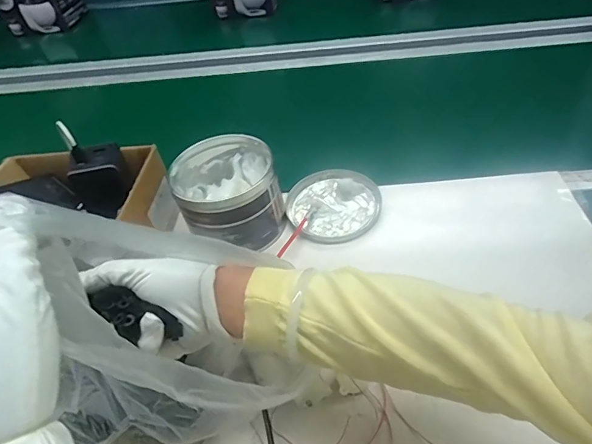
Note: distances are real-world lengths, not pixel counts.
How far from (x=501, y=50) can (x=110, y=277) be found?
35.10 inches

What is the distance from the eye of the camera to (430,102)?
46.25 inches

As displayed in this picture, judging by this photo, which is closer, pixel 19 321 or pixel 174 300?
pixel 19 321

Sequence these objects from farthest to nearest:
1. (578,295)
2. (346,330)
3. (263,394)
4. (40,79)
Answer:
1. (40,79)
2. (578,295)
3. (263,394)
4. (346,330)

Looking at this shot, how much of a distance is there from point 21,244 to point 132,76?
833mm

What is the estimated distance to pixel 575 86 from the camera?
3.283ft

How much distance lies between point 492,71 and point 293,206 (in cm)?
69.3

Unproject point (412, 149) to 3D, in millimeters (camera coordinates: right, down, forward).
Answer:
(395, -246, 1394)

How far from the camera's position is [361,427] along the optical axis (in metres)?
0.389

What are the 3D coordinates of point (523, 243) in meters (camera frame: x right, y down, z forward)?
(0.288, 0.027, 0.515)

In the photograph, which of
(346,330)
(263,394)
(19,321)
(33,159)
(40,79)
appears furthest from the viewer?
(40,79)

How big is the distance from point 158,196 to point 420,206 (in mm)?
345

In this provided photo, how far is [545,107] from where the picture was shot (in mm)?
1089

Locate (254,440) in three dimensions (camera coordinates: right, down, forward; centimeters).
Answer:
(-3.6, 19.7, 39.7)

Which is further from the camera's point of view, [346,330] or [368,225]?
[368,225]

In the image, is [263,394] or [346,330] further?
[263,394]

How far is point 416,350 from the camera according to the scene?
10.73 inches

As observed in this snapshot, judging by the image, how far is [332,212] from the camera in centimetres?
58.1

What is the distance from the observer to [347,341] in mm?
292

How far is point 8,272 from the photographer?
0.206 meters

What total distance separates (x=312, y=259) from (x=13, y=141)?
1310mm

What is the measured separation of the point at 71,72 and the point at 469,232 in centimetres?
93.1

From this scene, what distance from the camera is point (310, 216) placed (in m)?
0.580
